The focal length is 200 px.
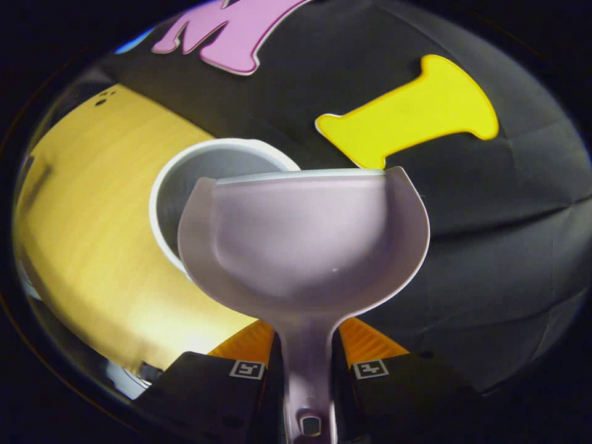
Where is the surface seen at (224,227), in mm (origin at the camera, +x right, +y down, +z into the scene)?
(-64, 5, 168)

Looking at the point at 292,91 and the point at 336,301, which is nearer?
the point at 336,301

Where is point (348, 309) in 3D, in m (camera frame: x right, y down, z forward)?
(0.034, 0.065, 0.114)

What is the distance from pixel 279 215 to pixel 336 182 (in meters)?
0.059

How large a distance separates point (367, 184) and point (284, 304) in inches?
5.28

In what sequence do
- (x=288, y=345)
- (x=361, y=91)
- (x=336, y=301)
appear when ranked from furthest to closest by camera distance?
(x=361, y=91)
(x=336, y=301)
(x=288, y=345)

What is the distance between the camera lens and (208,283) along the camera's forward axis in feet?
0.405

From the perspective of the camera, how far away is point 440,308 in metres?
0.387

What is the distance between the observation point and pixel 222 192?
176 millimetres

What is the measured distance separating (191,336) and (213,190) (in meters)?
0.350

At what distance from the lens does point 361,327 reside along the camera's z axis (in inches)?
3.99

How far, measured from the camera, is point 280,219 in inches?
6.55

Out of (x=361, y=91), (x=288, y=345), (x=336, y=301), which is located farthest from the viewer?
(x=361, y=91)

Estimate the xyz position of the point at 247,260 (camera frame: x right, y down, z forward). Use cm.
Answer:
(-4.1, 3.6, 15.8)

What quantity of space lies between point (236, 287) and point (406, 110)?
1.108ft

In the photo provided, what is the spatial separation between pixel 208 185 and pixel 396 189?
17.7 cm

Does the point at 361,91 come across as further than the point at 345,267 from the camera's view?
Yes

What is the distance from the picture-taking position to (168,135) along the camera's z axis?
39.1cm

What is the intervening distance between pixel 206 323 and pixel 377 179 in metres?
0.412

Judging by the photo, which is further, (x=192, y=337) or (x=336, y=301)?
(x=192, y=337)

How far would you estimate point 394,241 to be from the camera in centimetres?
14.9

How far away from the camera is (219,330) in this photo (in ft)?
1.081

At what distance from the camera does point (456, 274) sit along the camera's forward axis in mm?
376
